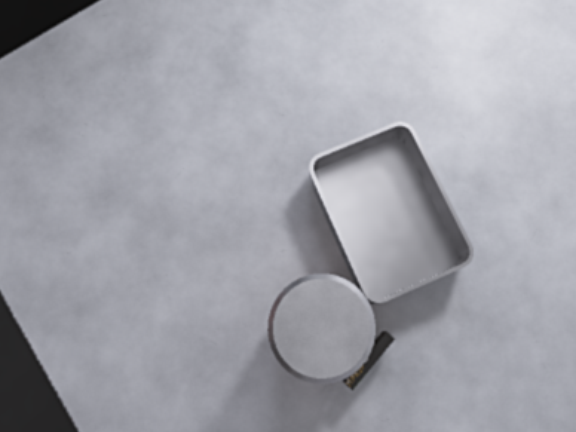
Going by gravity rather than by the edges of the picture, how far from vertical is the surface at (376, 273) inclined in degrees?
90
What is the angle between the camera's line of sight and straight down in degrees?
12
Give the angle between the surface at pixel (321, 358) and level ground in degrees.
0
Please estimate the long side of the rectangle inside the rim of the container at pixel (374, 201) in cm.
13.3
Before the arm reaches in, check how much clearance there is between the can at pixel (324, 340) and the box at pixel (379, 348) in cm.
0.7
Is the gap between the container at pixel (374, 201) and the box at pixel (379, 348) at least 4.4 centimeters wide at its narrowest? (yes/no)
No.
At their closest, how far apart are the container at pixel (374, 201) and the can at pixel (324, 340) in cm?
0.9
